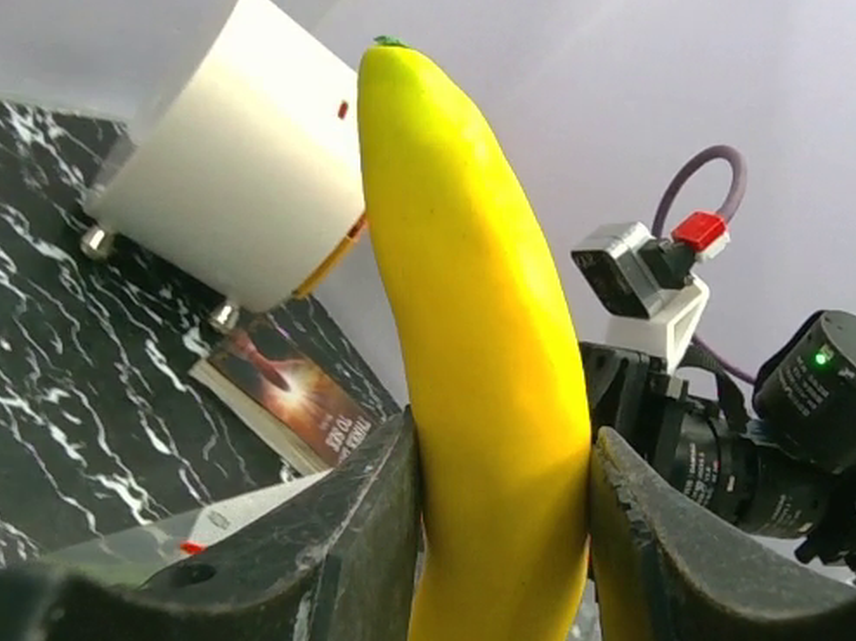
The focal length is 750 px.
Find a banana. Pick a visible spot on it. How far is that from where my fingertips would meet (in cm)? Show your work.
Where the fingertips would meet: at (503, 441), depth ≈ 14.9 cm
Banana: at (473, 286), depth ≈ 12.3 cm
Ahead = object depth - fingertip depth = 12.3 - 14.9 = -2.6 cm
Right of the fingertips ≈ -0.4 cm
Down from the fingertips ≈ -2.9 cm
Total distance = √(ahead² + right² + down²) = √((-2.6)² + (-0.4)² + (-2.9)²) = 3.9 cm
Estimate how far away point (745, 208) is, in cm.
79.2
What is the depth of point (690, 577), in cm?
7.3
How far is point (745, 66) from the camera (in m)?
0.777
